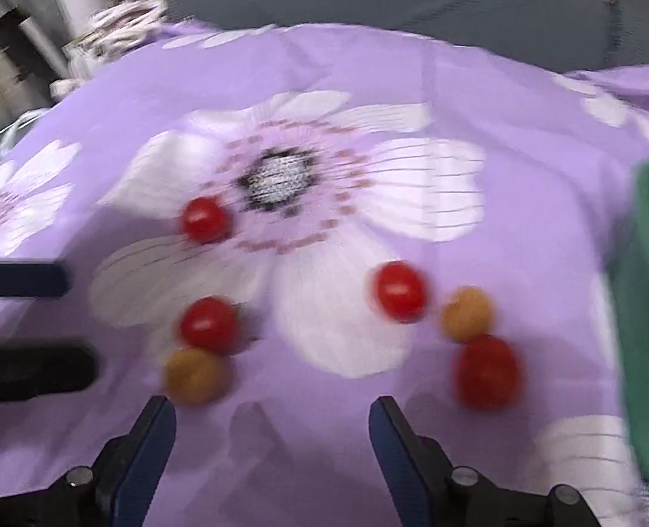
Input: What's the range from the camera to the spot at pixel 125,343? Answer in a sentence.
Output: The estimated depth of the spot at pixel 125,343 from the camera is 161 millimeters.
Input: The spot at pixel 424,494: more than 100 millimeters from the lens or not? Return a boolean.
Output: false
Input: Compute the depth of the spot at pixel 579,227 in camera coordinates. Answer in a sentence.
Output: In this image, the depth of the spot at pixel 579,227 is roughly 168 millimeters.
